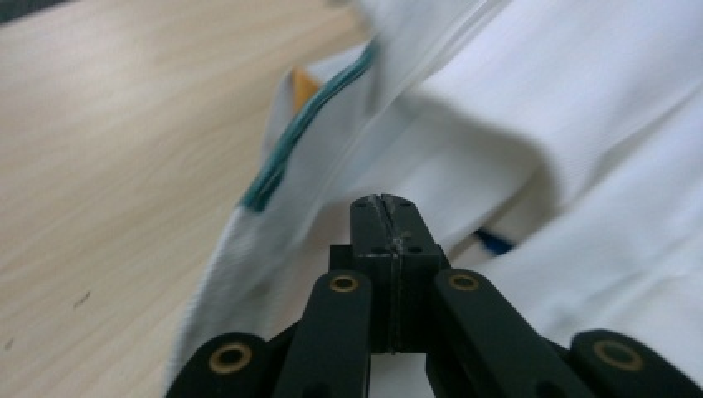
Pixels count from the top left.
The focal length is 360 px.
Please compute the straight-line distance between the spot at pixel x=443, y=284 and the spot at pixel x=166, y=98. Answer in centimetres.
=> around 23.6 cm
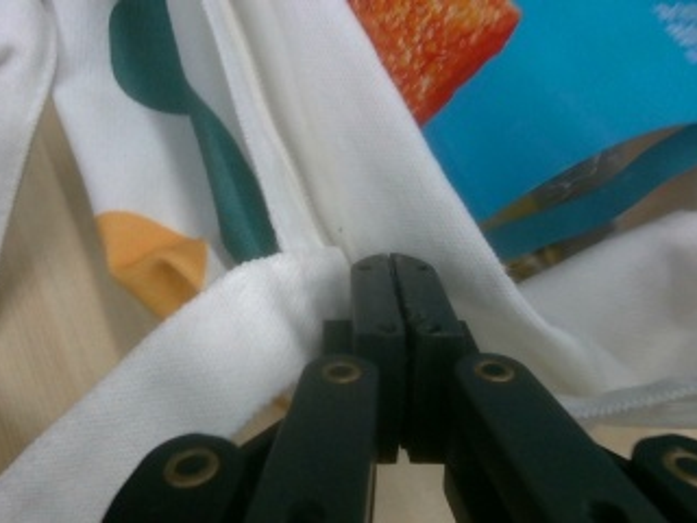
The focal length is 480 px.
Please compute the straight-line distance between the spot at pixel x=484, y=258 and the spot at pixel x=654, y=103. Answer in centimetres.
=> around 5.5 cm
